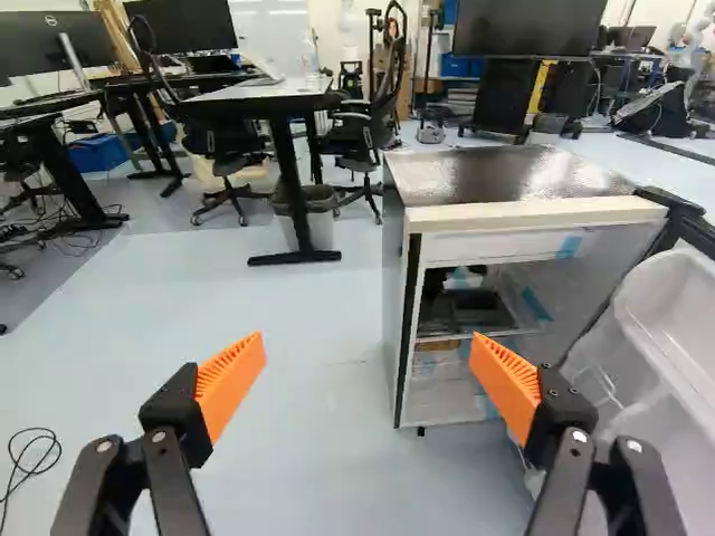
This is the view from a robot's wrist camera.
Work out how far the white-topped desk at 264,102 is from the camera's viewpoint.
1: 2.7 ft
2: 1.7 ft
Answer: 1
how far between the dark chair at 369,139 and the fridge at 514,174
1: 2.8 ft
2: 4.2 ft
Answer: 2
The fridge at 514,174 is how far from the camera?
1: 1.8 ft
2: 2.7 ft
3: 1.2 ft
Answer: 1
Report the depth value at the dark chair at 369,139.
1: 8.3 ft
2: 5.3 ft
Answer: 2
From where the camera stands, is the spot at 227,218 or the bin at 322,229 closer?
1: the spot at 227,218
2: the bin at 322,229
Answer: 2
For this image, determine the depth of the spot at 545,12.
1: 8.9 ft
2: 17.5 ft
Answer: 1
